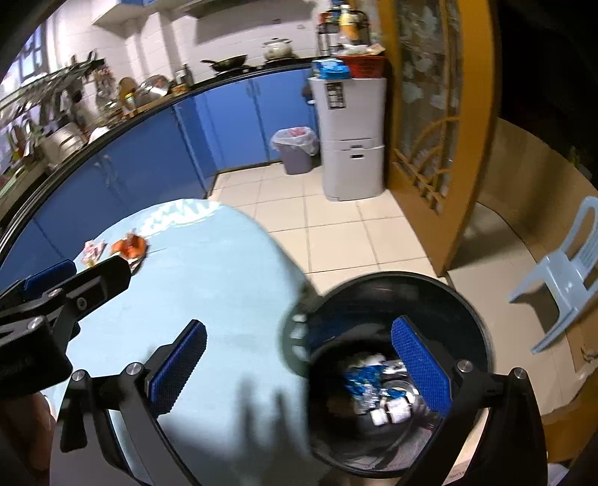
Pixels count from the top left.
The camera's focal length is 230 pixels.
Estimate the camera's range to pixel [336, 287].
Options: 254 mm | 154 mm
254 mm
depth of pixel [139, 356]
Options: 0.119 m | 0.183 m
0.183 m
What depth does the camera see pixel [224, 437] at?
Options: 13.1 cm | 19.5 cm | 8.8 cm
13.1 cm
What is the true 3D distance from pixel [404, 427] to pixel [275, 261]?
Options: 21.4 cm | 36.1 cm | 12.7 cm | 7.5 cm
36.1 cm
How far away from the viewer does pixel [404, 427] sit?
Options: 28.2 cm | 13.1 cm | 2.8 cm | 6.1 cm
28.2 cm
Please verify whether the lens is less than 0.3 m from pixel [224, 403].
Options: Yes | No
Yes
